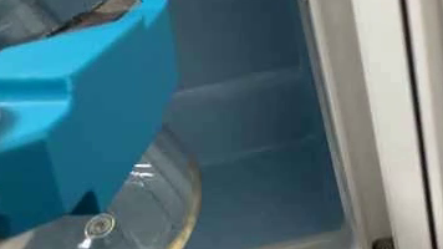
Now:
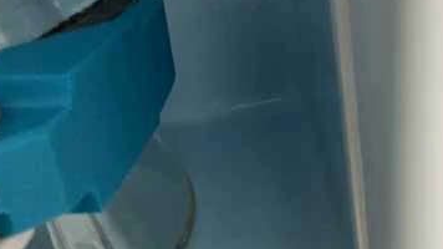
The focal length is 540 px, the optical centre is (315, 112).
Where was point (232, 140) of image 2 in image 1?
[278, 162]
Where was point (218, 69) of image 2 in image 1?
[269, 120]
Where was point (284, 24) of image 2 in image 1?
[307, 91]
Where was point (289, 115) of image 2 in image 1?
[313, 146]
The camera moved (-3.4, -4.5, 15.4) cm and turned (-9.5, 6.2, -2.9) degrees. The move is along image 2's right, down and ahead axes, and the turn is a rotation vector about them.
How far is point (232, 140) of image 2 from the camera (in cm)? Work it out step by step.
Match in image 1: (278, 162)
Lens distortion: small
Without the rotation = (278, 162) rotated by (9.5, -6.2, 2.9) degrees = (218, 69)
Parallax in y = 69 - 140 = -71 px
Pixels from centre = 69 - 112 = -43 px
Depth = (focal length * move down - pixels from centre * move ahead) / parallax = (540 * (-4.5) - (-43) * 15.4) / (-71) = (-2430 - (-662.2)) / (-71) = -1767.8 / (-71) = 24.9 cm
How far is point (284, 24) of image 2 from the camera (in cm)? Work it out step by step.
Match in image 1: (307, 91)
Lens distortion: small
Without the rotation = (307, 91) rotated by (9.5, -6.2, 2.9) degrees = (251, -3)
Parallax in x = 251 - 284 = -33 px
Pixels from centre = 251 - 315 = -64 px
Depth = (focal length * move right - pixels from centre * move ahead) / parallax = (540 * (-3.4) - (-64) * 15.4) / (-33) = (-1836 - (-985.6)) / (-33) = -850.4 / (-33) = 25.8 cm
